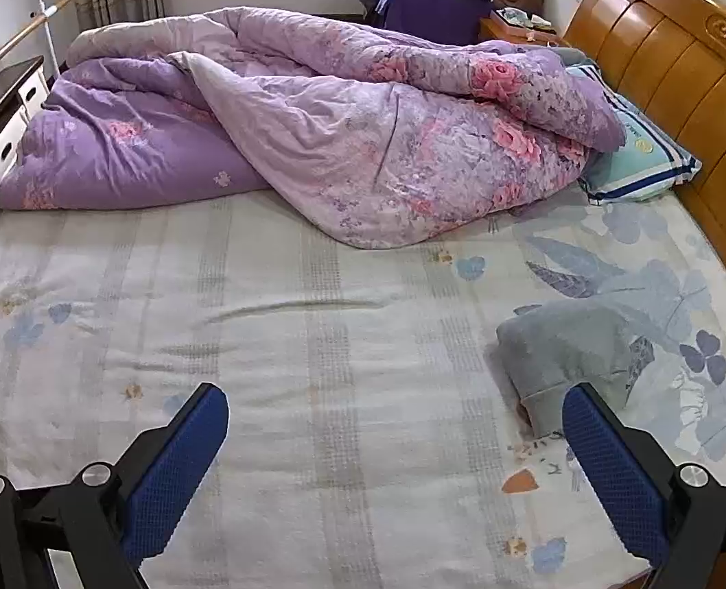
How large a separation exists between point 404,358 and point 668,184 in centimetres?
100.9

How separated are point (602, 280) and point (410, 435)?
566 mm

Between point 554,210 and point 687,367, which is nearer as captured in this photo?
point 687,367

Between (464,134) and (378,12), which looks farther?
(378,12)

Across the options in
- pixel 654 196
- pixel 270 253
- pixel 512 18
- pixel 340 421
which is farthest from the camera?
pixel 512 18

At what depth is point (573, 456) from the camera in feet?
1.987

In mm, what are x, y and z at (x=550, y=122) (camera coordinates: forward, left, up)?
(844, -429, 398)

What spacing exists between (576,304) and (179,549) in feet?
2.510

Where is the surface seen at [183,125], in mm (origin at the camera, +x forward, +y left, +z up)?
(889, 442, 397)

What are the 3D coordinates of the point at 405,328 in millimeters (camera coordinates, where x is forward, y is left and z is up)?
(737, -75, -60)

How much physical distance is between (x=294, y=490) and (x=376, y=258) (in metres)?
0.457

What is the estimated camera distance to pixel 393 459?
60.9cm

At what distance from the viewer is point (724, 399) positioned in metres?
0.648

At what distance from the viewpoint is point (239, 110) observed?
2.781 ft

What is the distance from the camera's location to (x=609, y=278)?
84.2cm

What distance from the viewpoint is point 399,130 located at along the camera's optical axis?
2.831ft

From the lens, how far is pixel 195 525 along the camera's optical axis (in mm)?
509

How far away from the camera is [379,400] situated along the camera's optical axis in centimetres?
66.1

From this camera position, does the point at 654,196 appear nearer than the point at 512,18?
Yes

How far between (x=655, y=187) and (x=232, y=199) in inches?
45.89

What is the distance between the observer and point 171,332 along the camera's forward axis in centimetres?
68.7

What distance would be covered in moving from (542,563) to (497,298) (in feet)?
1.643

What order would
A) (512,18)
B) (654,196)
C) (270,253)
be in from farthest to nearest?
1. (512,18)
2. (654,196)
3. (270,253)
